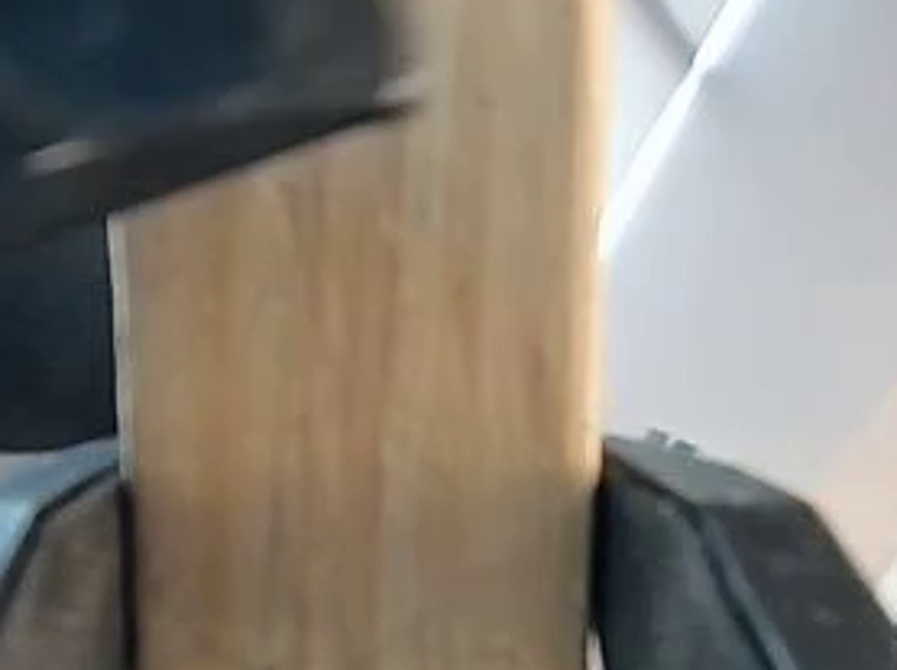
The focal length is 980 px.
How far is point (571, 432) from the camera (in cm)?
8.6
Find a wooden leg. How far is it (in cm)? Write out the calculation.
Position in the image: (361, 325)
Edges: (138, 543), (585, 555)
Apparent size = sqrt((585 - 138)^2 + (555 - 543)^2) = 447 px
True size: about 4.0 cm
Distance from the camera = focal length * true size / apparent size = 980 * 4.0 / 447 = 8.8 cm
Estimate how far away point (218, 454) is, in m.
0.086
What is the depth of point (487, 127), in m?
0.083
